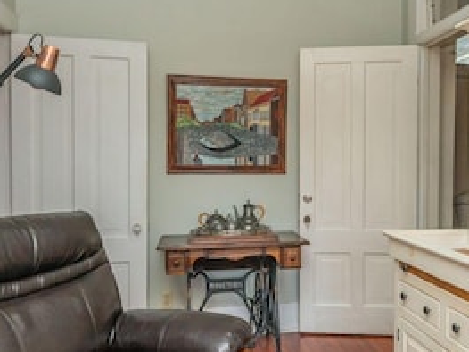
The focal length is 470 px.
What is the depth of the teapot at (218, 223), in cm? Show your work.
Endpoints: (195, 229), (236, 226)
Real size ≈ 28.7 cm
Size in the image = sqrt((236 - 195)^2 + (229 - 226)^2) = 41 px
Distance from the camera = focal length * real size / size in the image = 470 * 28.7 / 41 = 329.0 cm
